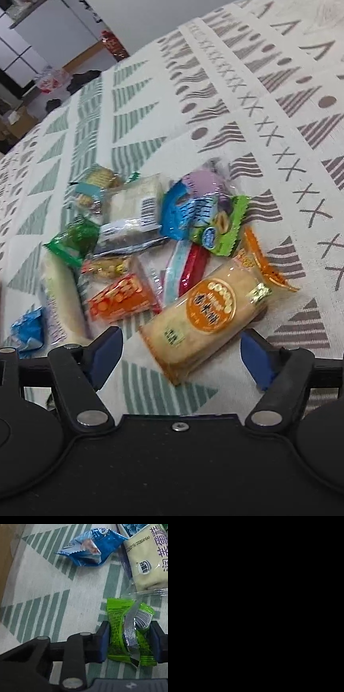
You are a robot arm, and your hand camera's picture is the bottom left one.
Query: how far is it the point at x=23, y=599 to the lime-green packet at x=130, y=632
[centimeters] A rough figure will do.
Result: about 10 cm
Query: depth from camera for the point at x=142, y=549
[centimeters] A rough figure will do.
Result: about 16 cm
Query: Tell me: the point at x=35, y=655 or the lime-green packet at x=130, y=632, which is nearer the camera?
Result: the point at x=35, y=655
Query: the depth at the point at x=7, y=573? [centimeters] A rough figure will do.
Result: about 17 cm
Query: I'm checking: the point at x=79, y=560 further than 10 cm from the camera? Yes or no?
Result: yes
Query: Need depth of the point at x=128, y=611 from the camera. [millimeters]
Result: about 139 mm
